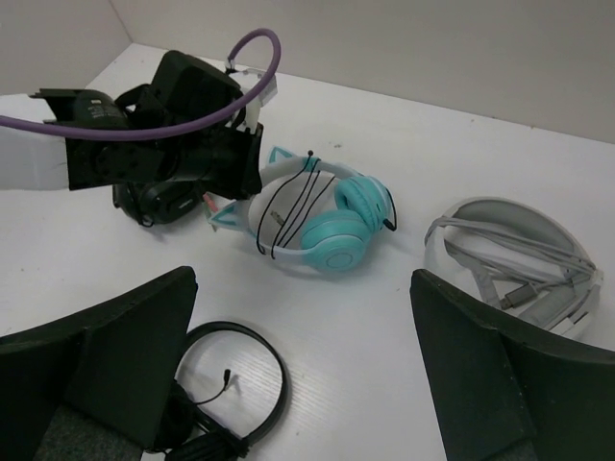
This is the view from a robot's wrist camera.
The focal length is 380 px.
Relative to the camera, the headphones near column 323, row 219 sit at a depth of 46.7 centimetres.
Along the optical axis, the surface at column 63, row 300 is offset behind the surface at column 183, row 81 by 21.3 centimetres.
From the lens, the surface at column 436, row 21 is about 53.6 centimetres away.
The 3D distance between the headphones near column 323, row 219 and the surface at column 183, row 81 comes to 22.4 centimetres.
The camera's distance to the surface at column 539, row 64 comes out to 52.6 centimetres.
The surface at column 362, row 439 has a depth from the camera of 40.8 centimetres.
As for the surface at column 501, row 88 and the surface at column 147, row 298, the farther away is the surface at column 501, row 88.
